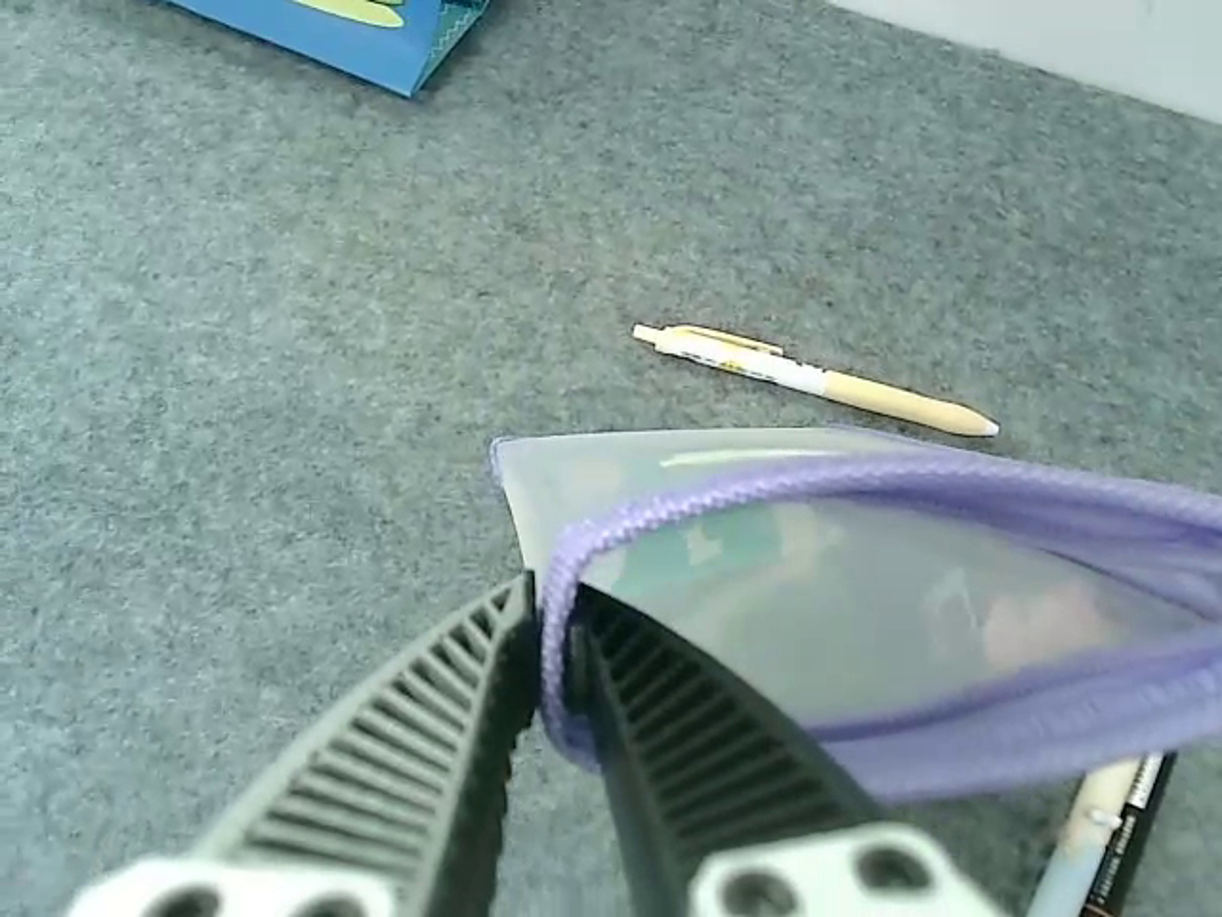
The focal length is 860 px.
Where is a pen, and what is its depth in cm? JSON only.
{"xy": [715, 348], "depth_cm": 33.5}
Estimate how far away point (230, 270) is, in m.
0.34
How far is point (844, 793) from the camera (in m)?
0.09
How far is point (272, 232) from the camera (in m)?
0.35
